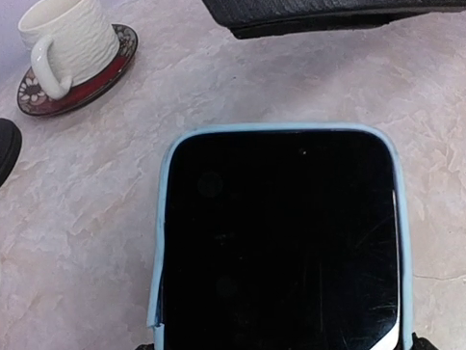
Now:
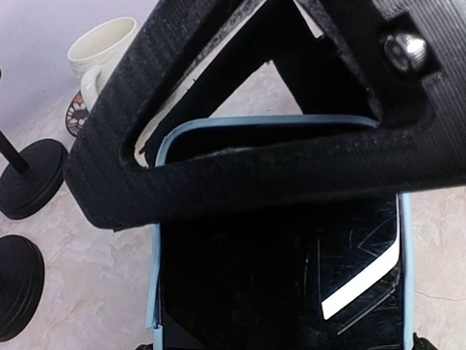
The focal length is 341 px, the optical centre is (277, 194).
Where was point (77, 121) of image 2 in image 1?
[29, 98]
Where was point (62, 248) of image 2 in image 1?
[15, 237]
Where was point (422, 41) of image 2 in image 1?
out of view
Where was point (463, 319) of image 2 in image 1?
[453, 299]
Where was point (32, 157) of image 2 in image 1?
out of view
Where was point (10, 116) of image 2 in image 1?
out of view
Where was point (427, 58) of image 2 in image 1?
moved
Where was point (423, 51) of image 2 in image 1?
out of view
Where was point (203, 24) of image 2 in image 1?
moved
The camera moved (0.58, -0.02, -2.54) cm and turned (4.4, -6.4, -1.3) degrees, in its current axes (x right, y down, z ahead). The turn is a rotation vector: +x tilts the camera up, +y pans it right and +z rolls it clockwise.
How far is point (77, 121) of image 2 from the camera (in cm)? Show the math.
Same point in image 1: (29, 98)
Lens distortion: too large to triangulate
Depth by eye ≈ 37.0 cm
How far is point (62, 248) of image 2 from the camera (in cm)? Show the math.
Same point in image 1: (15, 237)
Lens distortion: too large to triangulate
Depth by eye ≈ 27.8 cm
